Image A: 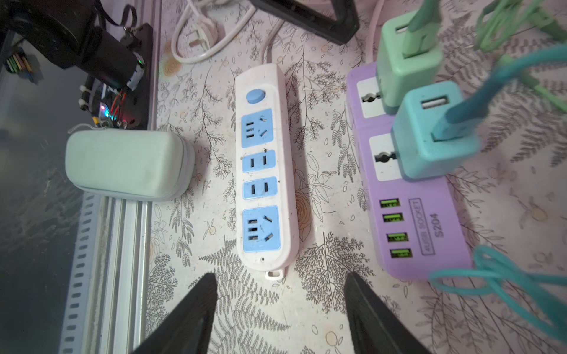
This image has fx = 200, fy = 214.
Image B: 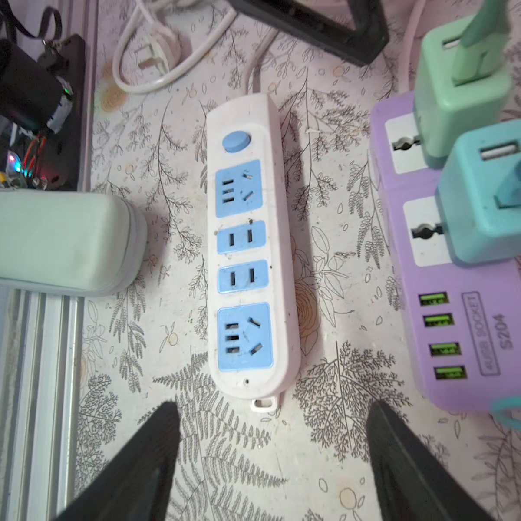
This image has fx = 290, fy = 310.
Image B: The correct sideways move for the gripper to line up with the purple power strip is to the right.
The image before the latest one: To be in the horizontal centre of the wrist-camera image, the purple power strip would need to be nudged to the left.
